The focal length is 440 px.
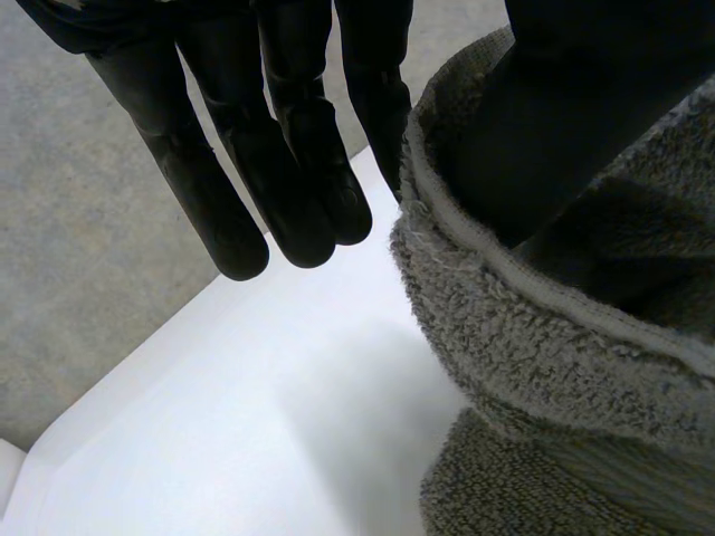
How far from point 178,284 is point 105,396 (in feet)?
0.58

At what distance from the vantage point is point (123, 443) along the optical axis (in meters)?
0.46

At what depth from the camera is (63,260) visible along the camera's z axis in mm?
568

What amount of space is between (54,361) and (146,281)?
15.8 cm

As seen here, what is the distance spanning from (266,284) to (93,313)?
26.1 cm

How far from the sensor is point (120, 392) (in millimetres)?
554

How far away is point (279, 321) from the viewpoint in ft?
1.50

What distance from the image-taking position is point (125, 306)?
616mm

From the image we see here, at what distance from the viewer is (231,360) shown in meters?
0.46

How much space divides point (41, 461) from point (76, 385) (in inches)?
4.03

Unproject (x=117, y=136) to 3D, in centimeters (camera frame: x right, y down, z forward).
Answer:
(-31.3, -17.6, 56.7)

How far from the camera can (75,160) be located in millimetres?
550

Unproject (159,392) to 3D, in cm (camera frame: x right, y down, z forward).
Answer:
(-22.6, 13.7, 49.5)

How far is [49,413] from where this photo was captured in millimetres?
601

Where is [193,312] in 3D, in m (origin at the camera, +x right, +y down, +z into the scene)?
(-0.226, 0.056, 0.601)

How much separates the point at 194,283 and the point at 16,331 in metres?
0.23

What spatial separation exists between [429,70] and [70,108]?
550 mm

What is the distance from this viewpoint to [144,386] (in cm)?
52.6

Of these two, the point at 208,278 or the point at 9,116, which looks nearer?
the point at 9,116
